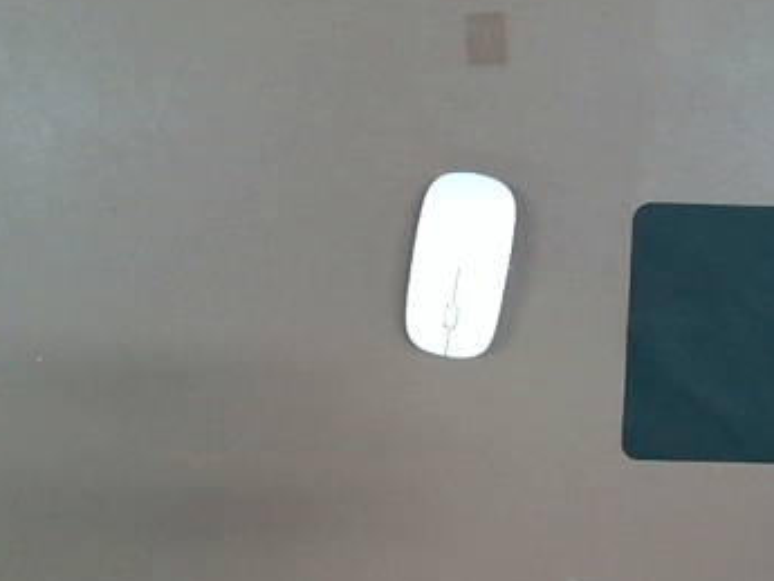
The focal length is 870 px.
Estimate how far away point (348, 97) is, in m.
0.53
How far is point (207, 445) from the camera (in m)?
0.57
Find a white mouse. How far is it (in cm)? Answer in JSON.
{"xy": [467, 211], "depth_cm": 52.6}
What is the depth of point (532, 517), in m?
0.57
